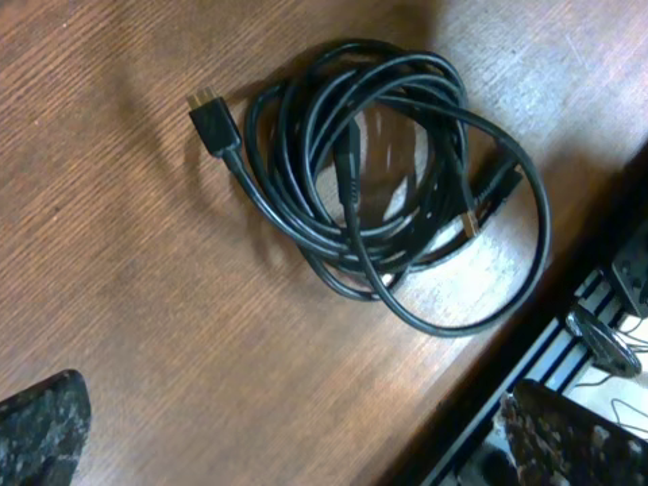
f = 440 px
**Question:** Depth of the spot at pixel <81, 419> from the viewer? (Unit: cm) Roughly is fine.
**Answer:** About 9cm from the camera.

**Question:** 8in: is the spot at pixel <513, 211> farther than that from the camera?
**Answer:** yes

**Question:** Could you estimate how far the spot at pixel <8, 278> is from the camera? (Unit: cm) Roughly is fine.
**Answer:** It's 19cm away.

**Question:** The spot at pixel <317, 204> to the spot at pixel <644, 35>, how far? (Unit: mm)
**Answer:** About 288mm apart.

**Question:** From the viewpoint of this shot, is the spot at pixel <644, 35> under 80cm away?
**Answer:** yes

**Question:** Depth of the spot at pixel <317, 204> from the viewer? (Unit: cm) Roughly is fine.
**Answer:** Its depth is about 22cm.

